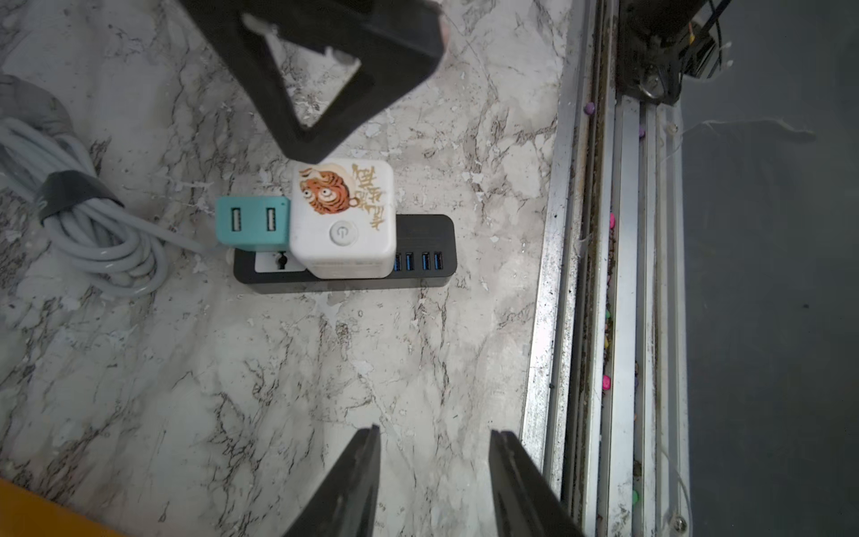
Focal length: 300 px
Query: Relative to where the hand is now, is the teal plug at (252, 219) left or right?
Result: Left
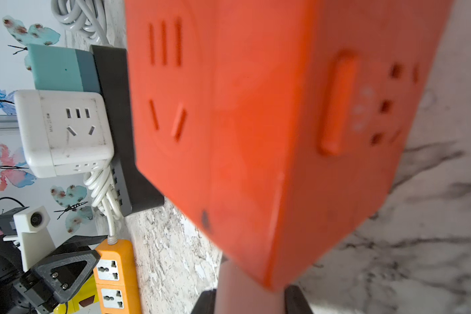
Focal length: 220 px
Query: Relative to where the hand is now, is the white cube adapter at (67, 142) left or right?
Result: Left
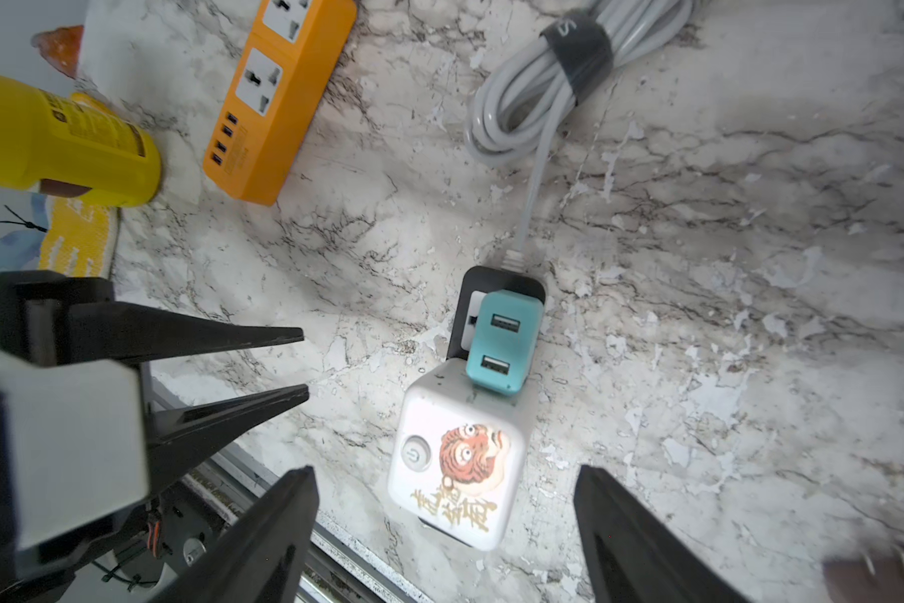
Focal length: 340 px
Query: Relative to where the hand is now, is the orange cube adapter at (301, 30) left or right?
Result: Left
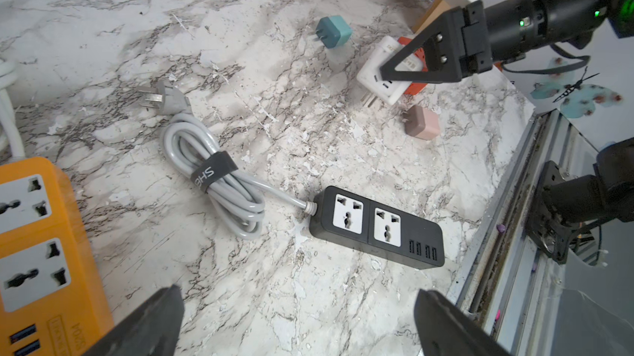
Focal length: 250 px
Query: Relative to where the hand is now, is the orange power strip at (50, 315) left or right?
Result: Left
